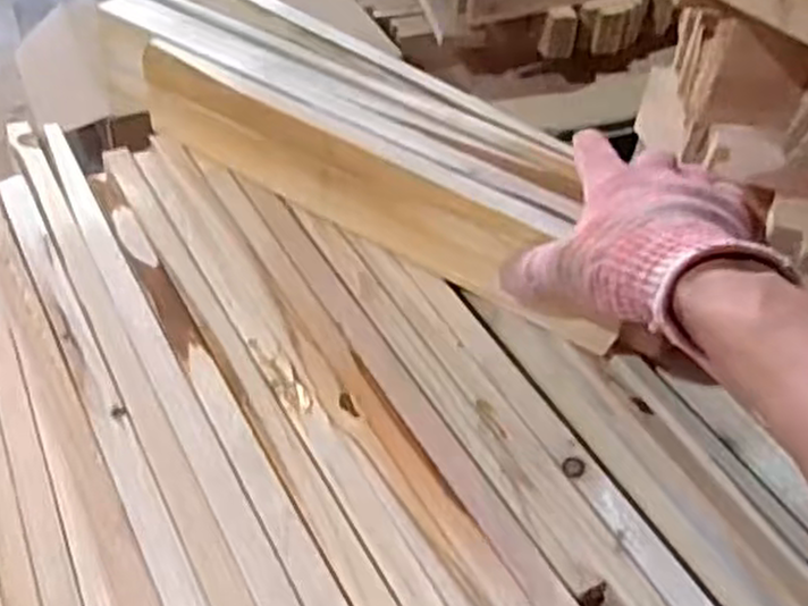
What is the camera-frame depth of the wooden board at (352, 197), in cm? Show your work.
Edge pixels: (149, 103), (615, 336)
Physical size parallel to the image plane ≈ 34.1 cm
Apparent size = √((615 − 149)² + (336 − 103)²) = 521 px
Focal length ≈ 860 px
Depth = focal length × physical size / apparent size = 860 × 34.1 / 521 = 56.3 cm
